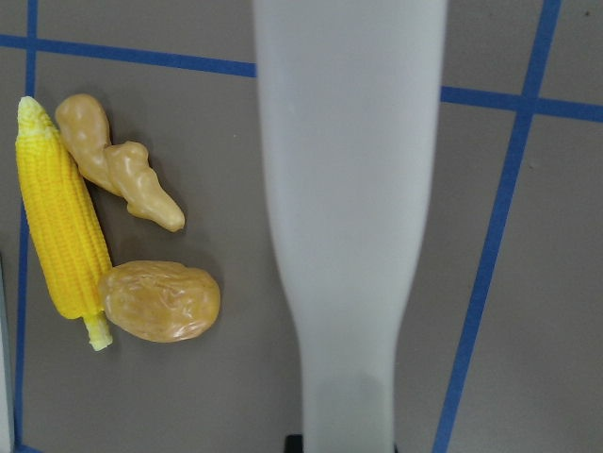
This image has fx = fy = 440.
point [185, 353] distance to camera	37.5 centimeters
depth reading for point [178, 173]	35.0 centimeters
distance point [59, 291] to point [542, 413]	36.9 centimeters
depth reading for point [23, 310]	41.8 centimeters
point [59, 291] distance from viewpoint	34.0 centimeters
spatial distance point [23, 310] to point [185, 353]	17.5 centimeters
